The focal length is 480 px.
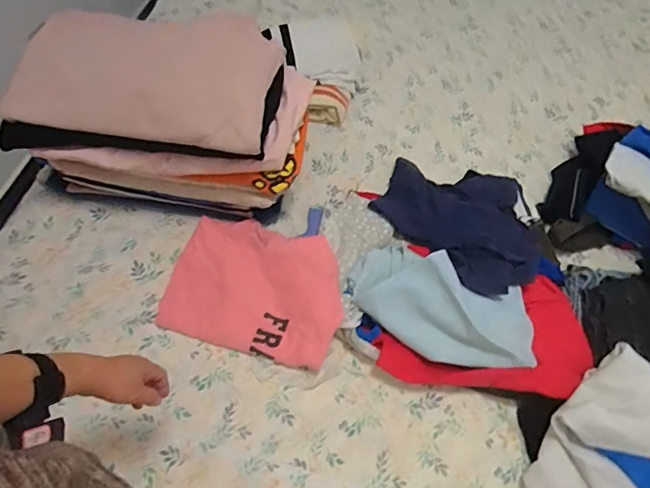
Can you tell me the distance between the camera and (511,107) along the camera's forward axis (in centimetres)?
129.5

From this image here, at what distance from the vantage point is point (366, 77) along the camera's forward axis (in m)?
1.294

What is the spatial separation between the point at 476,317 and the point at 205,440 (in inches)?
20.91

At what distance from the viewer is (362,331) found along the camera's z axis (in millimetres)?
922

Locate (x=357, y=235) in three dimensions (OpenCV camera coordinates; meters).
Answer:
(0.069, -0.019, 1.022)

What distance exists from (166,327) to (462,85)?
99.6cm

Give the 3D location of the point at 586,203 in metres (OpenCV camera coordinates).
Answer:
(0.570, -0.087, 1.046)

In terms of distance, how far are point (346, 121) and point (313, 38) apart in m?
0.254

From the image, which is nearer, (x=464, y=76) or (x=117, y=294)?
(x=117, y=294)

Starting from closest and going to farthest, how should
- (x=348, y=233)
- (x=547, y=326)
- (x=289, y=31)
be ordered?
(x=547, y=326) → (x=348, y=233) → (x=289, y=31)

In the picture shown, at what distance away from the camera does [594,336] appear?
88.9cm

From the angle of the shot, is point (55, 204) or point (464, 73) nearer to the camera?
point (55, 204)

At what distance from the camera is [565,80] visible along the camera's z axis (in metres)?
1.356

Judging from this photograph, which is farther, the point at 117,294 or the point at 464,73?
the point at 464,73

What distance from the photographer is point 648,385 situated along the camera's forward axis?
79.0 centimetres

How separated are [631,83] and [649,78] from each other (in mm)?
68

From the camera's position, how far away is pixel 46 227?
1.060m

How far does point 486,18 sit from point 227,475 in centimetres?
143.3

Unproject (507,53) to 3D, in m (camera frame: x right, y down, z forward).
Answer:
(0.541, -0.565, 1.422)

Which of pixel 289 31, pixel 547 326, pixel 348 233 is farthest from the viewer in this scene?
pixel 289 31

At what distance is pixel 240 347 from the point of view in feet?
3.075

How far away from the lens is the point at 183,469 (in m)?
0.836

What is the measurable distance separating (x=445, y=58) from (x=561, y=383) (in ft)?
3.043
